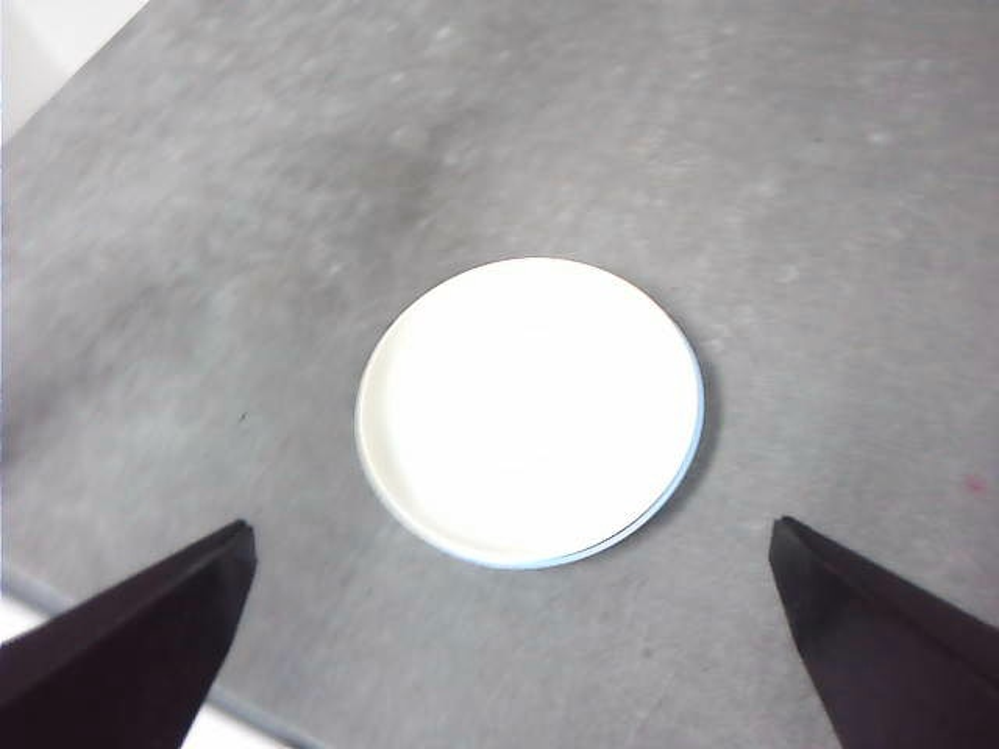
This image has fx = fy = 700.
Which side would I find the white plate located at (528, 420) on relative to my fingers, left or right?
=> Going by the photo, right.
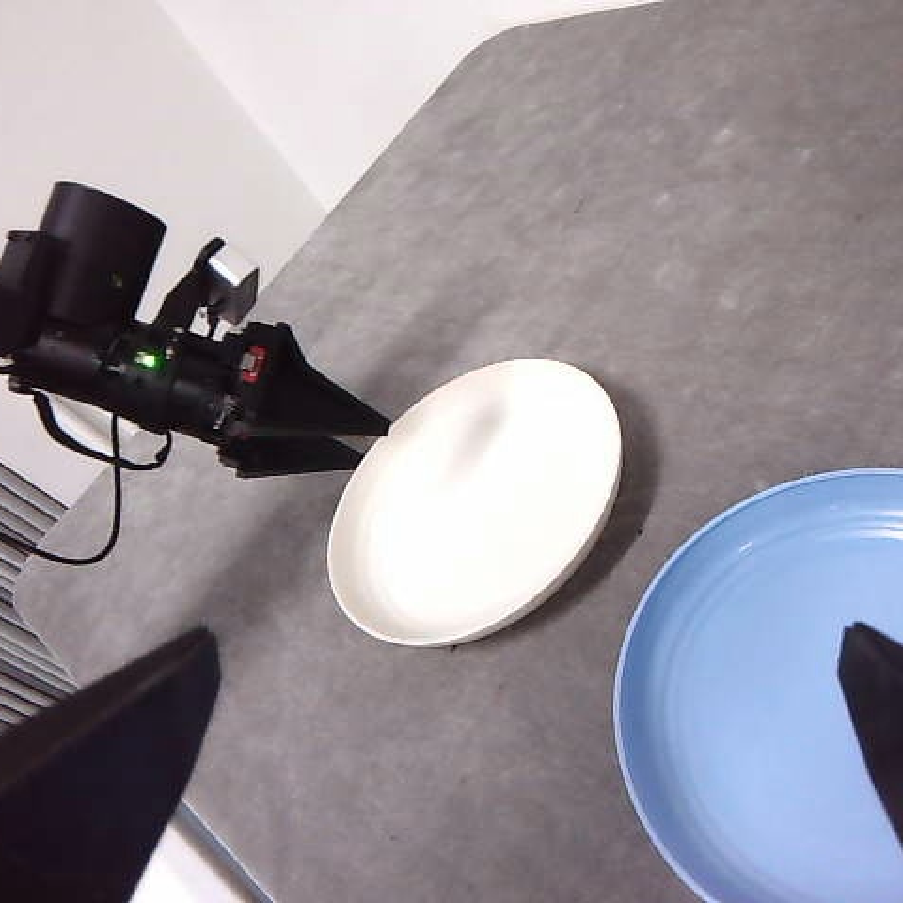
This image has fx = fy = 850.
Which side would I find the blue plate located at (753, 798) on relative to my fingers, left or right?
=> Going by the photo, right.
